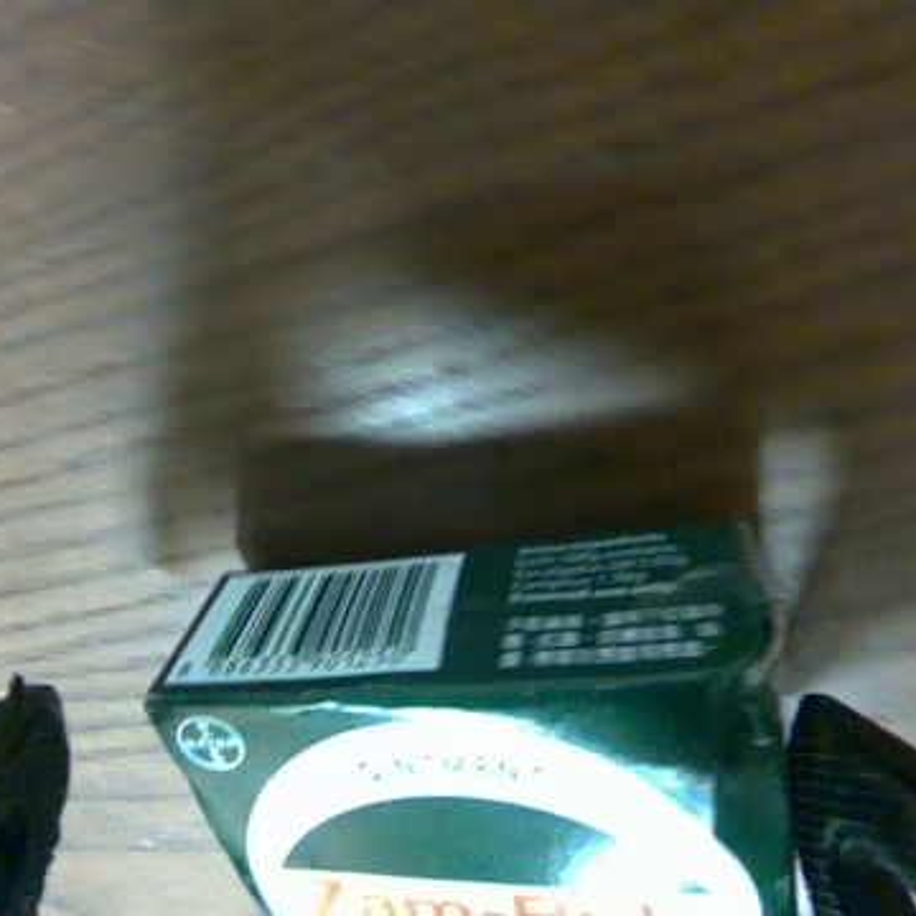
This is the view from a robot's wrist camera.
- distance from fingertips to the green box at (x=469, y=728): 2.1 cm
